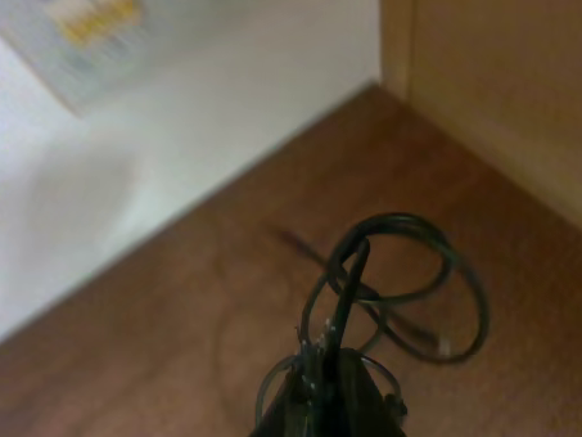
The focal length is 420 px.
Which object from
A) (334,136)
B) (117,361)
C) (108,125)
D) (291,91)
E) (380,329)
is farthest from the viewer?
(334,136)

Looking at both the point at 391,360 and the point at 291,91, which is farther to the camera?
the point at 291,91

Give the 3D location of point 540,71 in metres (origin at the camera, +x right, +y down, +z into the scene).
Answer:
(0.159, -0.094, 0.249)

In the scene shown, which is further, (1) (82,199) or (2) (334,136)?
(2) (334,136)

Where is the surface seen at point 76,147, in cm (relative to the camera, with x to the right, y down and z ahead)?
(-13.3, -4.4, 27.3)

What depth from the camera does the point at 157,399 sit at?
30.3 centimetres

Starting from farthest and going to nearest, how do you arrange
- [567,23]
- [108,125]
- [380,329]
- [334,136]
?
[334,136] → [380,329] → [108,125] → [567,23]

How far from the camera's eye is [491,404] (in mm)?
257

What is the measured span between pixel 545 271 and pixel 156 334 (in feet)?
0.97

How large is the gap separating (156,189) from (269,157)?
108 mm

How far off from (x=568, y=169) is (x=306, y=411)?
0.29 meters

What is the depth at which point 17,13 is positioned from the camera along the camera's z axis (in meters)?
0.21

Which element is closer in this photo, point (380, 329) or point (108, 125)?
point (108, 125)

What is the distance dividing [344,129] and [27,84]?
0.824 ft

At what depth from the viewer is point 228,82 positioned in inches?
12.11

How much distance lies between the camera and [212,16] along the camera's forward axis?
0.866ft

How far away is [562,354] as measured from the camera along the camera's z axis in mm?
262

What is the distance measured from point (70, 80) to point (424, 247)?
260 mm

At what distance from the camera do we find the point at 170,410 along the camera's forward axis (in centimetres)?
29.7

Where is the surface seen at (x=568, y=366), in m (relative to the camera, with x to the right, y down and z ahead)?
(0.184, 0.099, 0.257)

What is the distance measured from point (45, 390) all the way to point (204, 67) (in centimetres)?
25.9

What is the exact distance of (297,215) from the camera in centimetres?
35.8

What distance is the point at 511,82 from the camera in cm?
27.5
